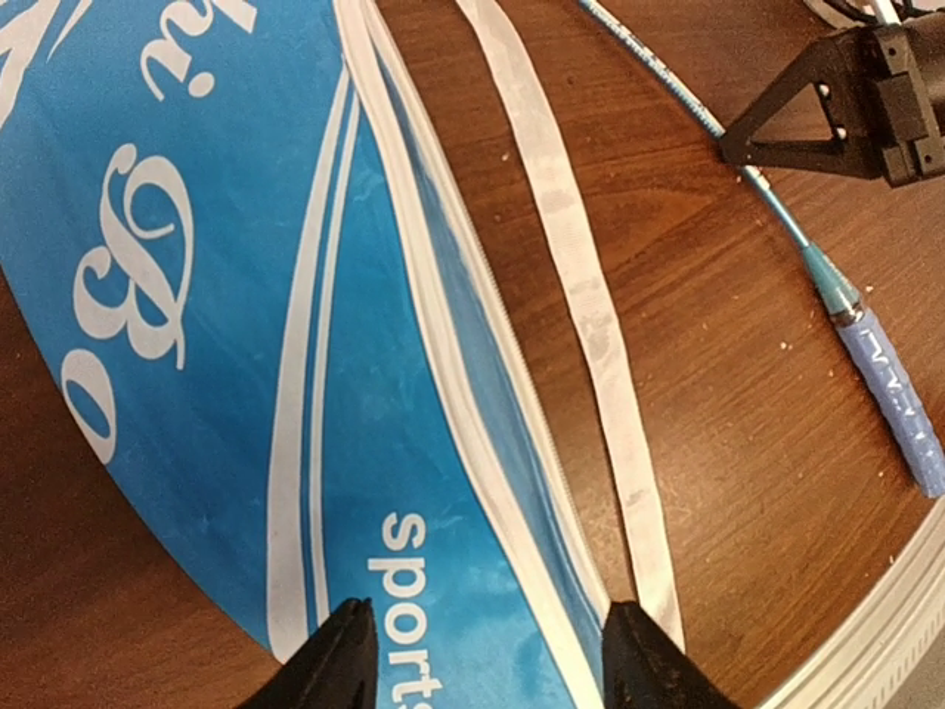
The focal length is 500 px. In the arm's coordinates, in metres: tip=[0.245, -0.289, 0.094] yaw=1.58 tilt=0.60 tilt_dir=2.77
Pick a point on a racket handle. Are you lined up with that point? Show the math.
Racket handle: pixel (874, 355)
Where the gripper would land if it went straight down: (443, 556)
Error right in the picture ~ 0.241 m
Error up in the picture ~ 0.077 m
Picture right, in the arm's axes = (cos(yaw), sin(yaw)) = (cos(1.58), sin(1.58)) = (-0.009, 1.000)
Picture up, in the arm's axes = (-sin(yaw), cos(yaw)) = (-1.000, -0.009)
Move = error right * picture right + error up * picture up = 0.241 * (-0.009, 1.000) + 0.077 * (-1.000, -0.009) = (-0.079, 0.240) m
Target = tip + move = (0.245, -0.289) + (-0.079, 0.240) = (0.166, -0.049) m
Length of the move = sqrt((-0.079)**2 + 0.240**2) = 0.253 m
Lined up (within 0.02 m)? 0.253 >= 0.02, so no
